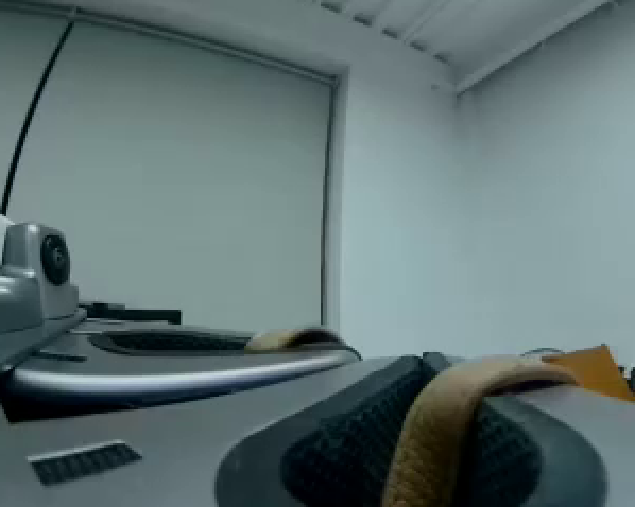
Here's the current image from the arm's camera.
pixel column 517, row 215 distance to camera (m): 1.85
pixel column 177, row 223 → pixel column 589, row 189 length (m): 2.35
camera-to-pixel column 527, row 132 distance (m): 1.73
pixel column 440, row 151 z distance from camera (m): 2.14
